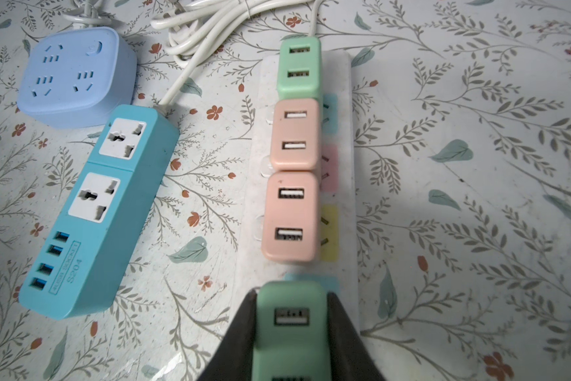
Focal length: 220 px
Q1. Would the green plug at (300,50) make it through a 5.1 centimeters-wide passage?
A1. yes

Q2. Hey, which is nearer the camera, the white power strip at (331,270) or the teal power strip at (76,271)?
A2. the white power strip

